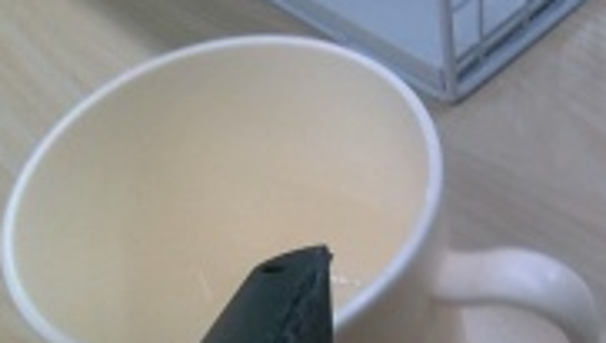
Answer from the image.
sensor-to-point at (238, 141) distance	17.2 cm
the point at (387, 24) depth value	28.2 cm
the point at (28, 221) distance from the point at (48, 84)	19.3 cm
